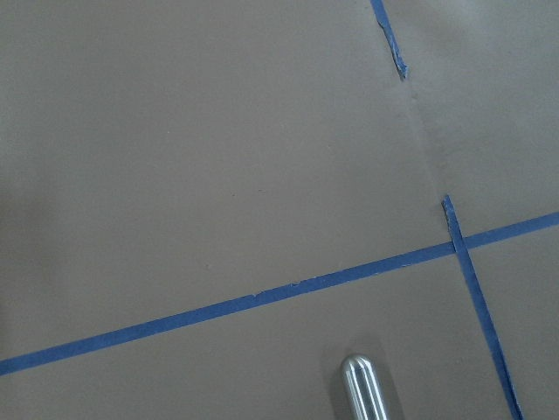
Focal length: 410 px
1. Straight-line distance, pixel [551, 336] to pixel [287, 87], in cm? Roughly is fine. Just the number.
29
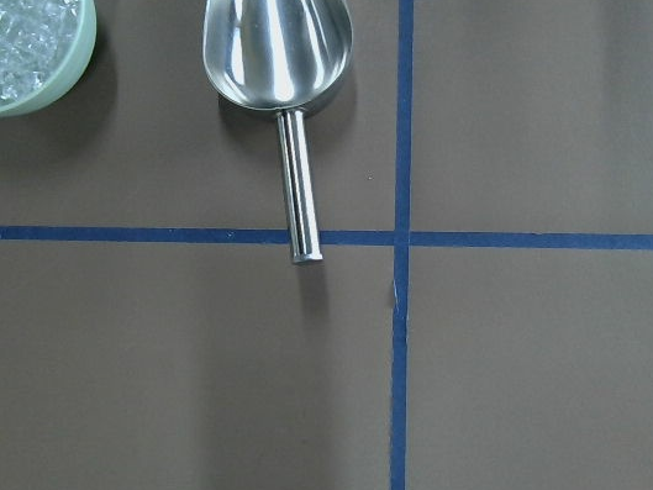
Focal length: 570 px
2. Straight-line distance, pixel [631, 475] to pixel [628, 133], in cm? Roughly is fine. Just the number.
22
